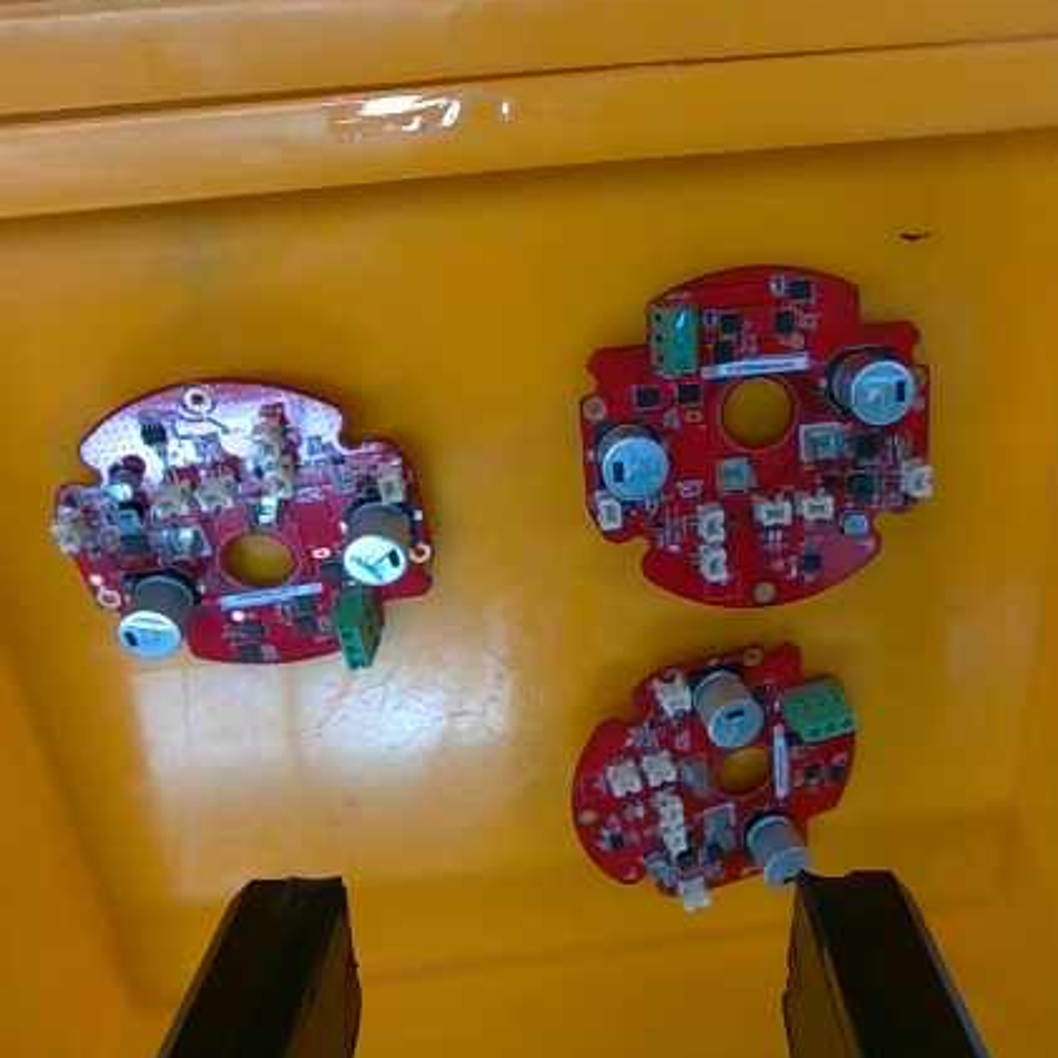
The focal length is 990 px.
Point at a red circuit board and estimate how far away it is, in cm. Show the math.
Location: (182, 478)
Edge pixels: (82, 442), (400, 597)
Apparent size = √((400 - 82)² + (597 - 442)²) = 354 px
True size ≈ 9.0 cm
Depth = focal length · true size / apparent size = 990 · 9.0 / 354 = 25.2 cm
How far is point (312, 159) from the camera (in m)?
0.17
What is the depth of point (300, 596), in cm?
26.9
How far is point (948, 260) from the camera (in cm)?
25.3
